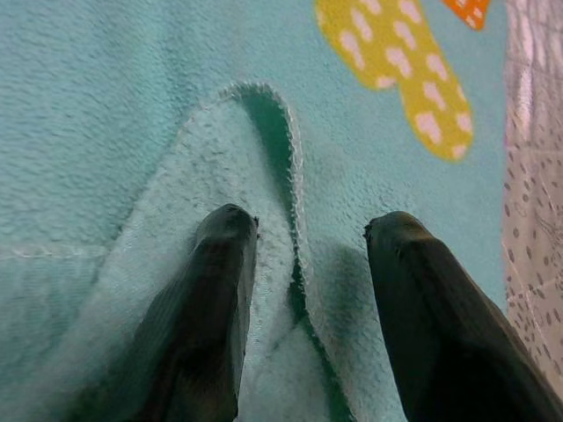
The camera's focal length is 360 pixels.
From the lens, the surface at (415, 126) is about 17.5cm away.
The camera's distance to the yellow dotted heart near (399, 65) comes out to 18.7cm.
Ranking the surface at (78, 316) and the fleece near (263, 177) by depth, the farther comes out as the fleece near (263, 177).
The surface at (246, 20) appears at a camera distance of 13.0cm.
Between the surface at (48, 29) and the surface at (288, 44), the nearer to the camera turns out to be the surface at (48, 29).
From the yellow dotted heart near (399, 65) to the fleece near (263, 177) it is 12.1cm.
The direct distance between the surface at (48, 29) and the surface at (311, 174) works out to 8.1cm.
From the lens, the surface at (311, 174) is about 11.4cm away.
